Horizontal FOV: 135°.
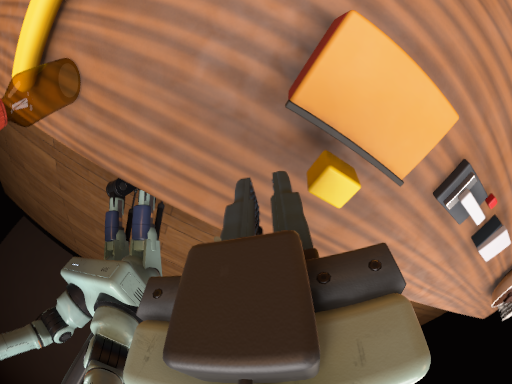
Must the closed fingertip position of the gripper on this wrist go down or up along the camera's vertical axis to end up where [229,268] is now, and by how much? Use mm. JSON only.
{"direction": "down", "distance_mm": 19}

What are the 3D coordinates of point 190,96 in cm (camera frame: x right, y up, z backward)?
(-6.9, 10.0, -20.6)

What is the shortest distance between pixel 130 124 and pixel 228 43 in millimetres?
156

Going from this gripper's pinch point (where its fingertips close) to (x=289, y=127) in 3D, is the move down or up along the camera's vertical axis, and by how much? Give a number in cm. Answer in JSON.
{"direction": "up", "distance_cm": 6.5}

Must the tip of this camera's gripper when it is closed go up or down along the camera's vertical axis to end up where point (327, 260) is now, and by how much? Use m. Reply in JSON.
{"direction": "down", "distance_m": 0.024}

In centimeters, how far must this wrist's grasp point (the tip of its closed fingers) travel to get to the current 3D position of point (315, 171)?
4.7

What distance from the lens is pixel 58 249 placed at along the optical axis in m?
2.352

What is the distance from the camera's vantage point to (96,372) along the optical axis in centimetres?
23.2

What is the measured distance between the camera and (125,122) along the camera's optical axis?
0.761ft

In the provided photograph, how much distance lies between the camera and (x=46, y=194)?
5.357 ft

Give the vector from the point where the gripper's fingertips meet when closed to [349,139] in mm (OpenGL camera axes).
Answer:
(67, 41, 0)

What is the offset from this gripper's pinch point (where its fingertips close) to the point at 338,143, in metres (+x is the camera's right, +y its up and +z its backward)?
(0.081, 0.051, -0.059)

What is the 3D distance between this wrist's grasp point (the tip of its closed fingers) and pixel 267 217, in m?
0.142

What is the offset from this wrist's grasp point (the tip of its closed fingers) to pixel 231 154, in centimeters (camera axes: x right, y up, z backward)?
(-3.4, 4.2, -8.5)

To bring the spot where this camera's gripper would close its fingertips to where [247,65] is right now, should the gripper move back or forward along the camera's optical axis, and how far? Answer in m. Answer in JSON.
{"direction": "forward", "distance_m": 0.024}

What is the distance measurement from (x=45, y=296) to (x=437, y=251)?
3900 mm

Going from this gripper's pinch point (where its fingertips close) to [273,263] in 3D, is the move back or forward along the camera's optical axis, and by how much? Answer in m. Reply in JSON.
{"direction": "back", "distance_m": 0.111}

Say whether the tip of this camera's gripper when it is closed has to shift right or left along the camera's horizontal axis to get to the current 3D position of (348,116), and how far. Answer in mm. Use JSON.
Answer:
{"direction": "right", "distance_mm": 63}

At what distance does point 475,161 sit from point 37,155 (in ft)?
8.680

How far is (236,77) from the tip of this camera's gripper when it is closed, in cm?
11.7
